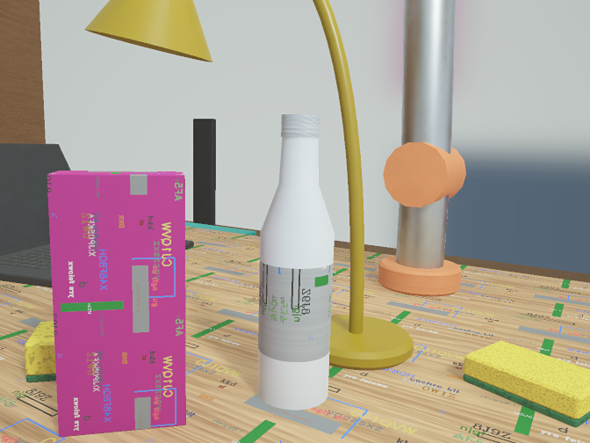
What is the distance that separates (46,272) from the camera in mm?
738

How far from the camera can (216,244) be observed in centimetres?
104.6

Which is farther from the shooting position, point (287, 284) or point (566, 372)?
point (566, 372)

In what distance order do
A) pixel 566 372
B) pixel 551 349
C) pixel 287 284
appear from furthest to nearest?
1. pixel 551 349
2. pixel 566 372
3. pixel 287 284

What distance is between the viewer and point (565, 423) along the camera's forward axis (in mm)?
400

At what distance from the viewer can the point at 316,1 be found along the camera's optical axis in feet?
1.618

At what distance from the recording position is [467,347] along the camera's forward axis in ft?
1.790

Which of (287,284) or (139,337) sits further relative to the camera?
(287,284)

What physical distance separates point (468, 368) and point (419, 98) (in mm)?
396

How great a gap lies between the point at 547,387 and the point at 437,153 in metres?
0.363

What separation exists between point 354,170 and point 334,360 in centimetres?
18.4

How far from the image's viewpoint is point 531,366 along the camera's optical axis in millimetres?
445

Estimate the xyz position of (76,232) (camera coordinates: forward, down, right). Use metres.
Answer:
(0.333, 0.007, -0.146)

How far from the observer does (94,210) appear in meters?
0.334

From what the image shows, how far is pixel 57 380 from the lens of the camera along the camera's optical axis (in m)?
0.344

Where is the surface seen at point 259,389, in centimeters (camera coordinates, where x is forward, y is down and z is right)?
(42.0, 14.0, -3.0)

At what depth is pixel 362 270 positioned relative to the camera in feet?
1.690

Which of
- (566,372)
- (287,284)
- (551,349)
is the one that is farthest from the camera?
(551,349)

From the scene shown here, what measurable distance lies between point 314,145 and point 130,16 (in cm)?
26.4

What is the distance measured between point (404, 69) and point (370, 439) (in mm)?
533

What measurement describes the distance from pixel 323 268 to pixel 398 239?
1.308 ft

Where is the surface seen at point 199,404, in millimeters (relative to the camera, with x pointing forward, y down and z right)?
(405, 147, -77)

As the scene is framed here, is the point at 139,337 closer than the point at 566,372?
Yes
